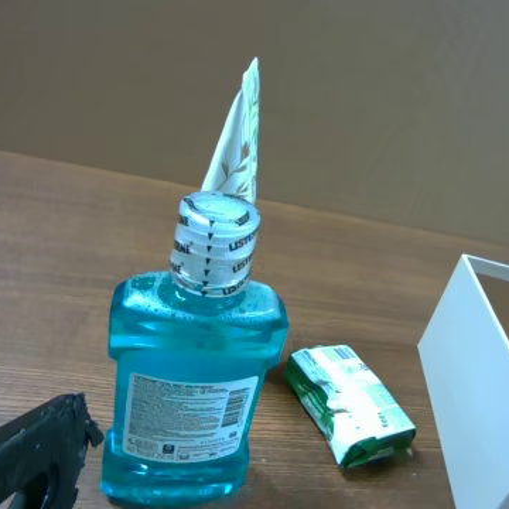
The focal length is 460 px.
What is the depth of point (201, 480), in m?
0.237
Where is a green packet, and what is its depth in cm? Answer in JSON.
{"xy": [349, 405], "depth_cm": 30.0}
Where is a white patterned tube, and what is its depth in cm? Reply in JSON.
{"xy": [235, 135], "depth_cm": 25.6}
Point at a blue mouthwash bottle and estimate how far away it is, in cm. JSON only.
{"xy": [194, 359], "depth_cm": 18.9}
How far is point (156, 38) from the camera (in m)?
0.509
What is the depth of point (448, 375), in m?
0.348
